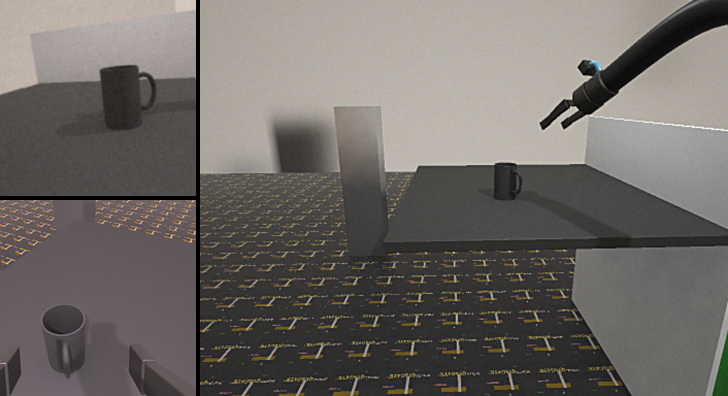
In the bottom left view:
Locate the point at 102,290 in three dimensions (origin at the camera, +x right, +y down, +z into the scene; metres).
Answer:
(0.012, -0.019, 0.611)

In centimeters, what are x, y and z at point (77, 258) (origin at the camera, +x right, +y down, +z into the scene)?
(-6.9, -12.9, 73.4)

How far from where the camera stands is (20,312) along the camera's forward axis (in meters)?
0.535

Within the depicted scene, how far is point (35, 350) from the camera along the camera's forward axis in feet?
1.482

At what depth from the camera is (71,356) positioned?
381mm

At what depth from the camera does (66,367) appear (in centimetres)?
33.8

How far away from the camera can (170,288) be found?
2.056 feet

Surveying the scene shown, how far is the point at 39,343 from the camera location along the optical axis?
465 millimetres

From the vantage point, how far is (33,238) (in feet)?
8.420

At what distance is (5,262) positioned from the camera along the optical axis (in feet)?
7.147

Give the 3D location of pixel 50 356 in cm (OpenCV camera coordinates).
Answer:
(-8.7, 10.6, 39.2)

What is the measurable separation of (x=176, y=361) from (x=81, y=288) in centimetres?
30.2

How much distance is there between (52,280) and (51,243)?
0.745 ft

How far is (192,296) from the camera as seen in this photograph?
1.984 feet
